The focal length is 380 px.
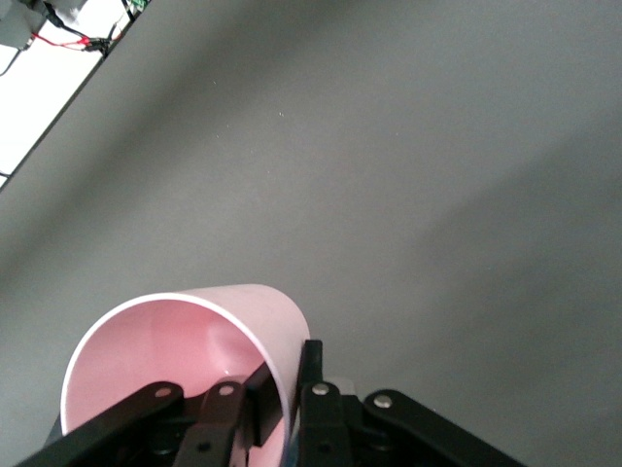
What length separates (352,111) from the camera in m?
0.492

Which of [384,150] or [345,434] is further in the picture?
[384,150]

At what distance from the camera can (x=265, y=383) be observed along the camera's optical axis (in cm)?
12.5

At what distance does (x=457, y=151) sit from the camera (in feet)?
1.554

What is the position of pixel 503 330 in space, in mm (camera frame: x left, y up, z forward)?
(-258, -129, 507)

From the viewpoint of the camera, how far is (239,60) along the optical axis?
1.672 feet

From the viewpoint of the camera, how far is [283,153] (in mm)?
523

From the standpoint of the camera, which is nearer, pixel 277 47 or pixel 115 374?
pixel 115 374

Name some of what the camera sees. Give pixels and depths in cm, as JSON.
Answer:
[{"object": "table", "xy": [438, 175], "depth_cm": 48.5}]

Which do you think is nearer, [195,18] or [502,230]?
[502,230]

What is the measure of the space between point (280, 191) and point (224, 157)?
97 millimetres

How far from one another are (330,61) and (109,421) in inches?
18.85

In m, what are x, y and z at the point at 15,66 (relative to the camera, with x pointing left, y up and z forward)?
(0.477, 0.269, 0.597)

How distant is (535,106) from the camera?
44.2 centimetres

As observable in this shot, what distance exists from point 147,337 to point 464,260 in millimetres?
423

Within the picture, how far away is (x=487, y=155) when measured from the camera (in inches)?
18.35

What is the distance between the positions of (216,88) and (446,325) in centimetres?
46.2

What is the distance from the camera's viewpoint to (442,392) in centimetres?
54.3
